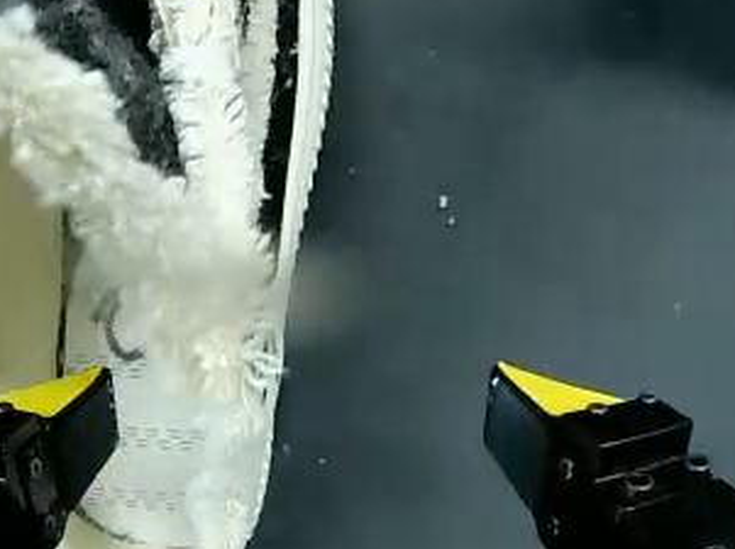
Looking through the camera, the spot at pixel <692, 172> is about 0.186 m away.
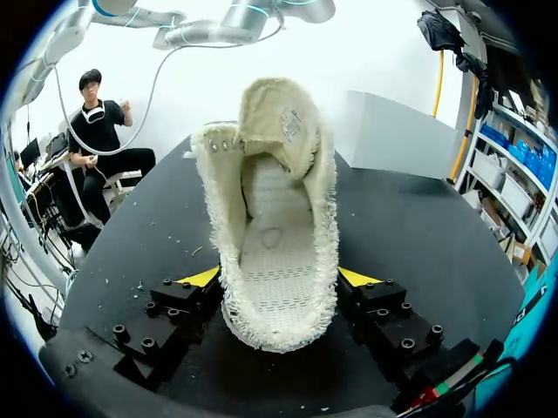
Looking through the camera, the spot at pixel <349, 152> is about 0.319 m away.
